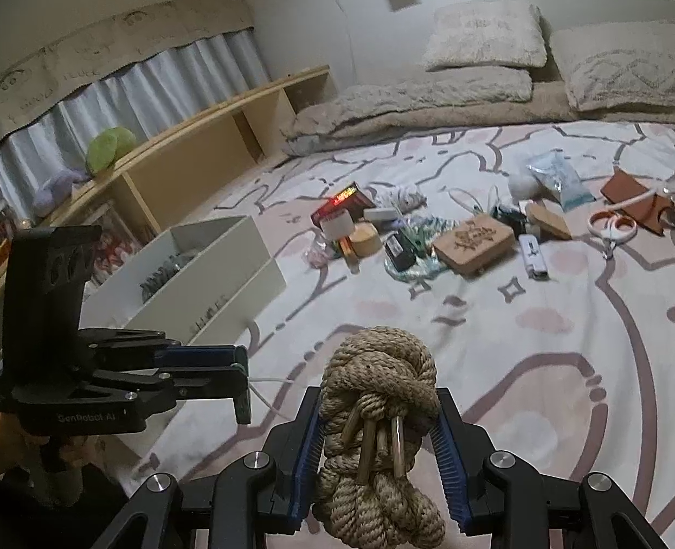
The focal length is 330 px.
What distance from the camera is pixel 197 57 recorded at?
3.720 ft

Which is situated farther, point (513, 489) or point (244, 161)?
point (244, 161)

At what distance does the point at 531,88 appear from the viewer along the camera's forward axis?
26.70 inches

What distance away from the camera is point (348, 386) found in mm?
93

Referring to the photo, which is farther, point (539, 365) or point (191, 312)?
point (191, 312)

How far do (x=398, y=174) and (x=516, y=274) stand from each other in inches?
16.76

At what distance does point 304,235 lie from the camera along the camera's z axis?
60.0 cm

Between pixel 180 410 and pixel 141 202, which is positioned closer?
pixel 180 410

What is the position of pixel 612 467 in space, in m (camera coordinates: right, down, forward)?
(0.152, 0.105, 0.116)

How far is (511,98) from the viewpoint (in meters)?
0.70

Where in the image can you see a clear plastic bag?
(557, 173)

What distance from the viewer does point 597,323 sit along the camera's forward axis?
20.1 centimetres

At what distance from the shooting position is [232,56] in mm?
1257

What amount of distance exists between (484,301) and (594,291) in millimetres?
104

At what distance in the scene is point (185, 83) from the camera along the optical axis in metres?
1.12

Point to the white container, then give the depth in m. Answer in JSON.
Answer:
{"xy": [201, 275], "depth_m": 0.367}

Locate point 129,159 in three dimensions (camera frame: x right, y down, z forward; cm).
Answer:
(-55.7, -31.5, 73.0)

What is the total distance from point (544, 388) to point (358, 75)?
1.47 meters

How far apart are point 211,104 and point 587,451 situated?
5.074 ft
